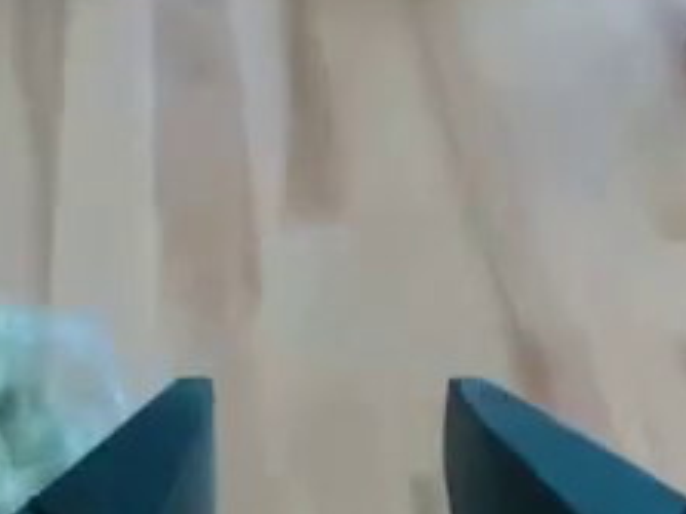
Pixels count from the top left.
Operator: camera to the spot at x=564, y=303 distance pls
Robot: 17 inches.
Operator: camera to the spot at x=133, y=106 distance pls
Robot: 19 inches.
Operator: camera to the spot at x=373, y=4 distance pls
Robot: 22 inches.
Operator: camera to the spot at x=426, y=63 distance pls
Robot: 21 inches.
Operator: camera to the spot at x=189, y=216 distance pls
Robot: 17 inches.
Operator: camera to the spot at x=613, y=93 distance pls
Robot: 21 inches.
